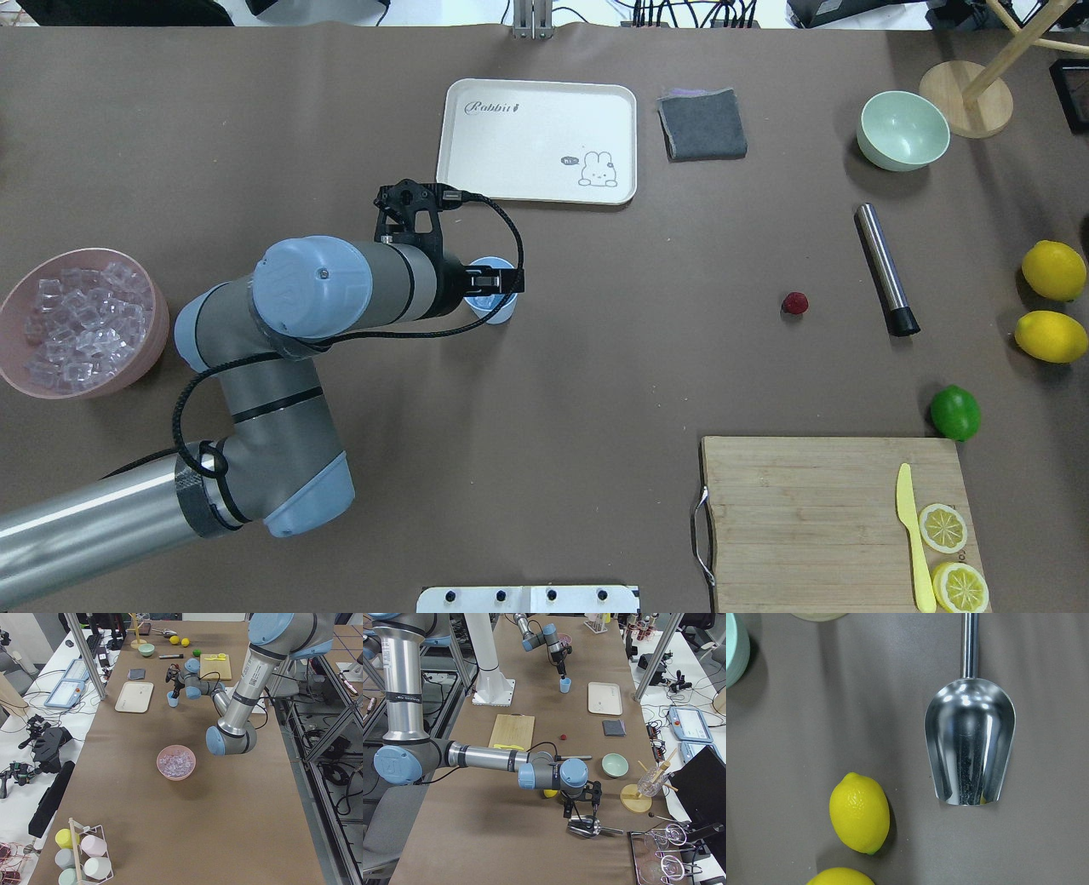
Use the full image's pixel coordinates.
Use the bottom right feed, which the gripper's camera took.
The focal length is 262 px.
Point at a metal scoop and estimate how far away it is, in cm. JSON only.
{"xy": [970, 743], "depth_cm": 28.9}
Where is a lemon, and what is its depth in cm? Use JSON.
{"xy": [858, 812], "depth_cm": 27.3}
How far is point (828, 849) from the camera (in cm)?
34.1
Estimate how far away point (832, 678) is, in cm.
34.4
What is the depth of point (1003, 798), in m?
0.318
